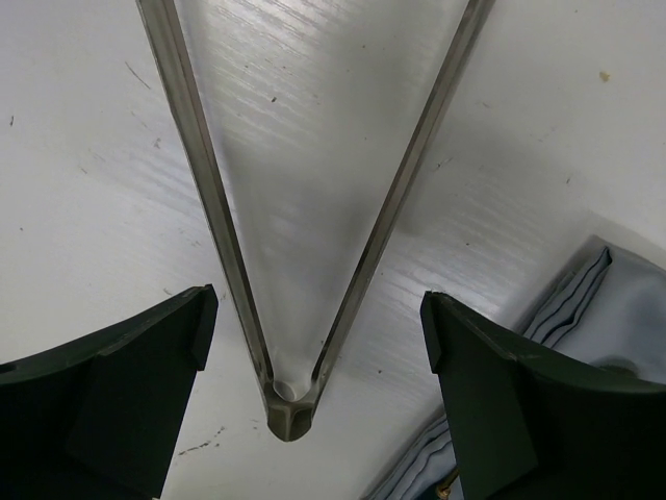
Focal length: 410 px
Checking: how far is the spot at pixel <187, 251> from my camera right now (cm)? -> Around 17.9 centimeters.
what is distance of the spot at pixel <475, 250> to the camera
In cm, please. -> Around 17.1 centimeters.
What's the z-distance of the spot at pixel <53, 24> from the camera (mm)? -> Around 141 millimeters.
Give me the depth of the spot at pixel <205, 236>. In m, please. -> Around 0.175 meters.
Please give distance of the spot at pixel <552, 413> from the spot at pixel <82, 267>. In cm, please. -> Around 19.3 centimeters.
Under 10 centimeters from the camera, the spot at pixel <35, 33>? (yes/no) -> No.
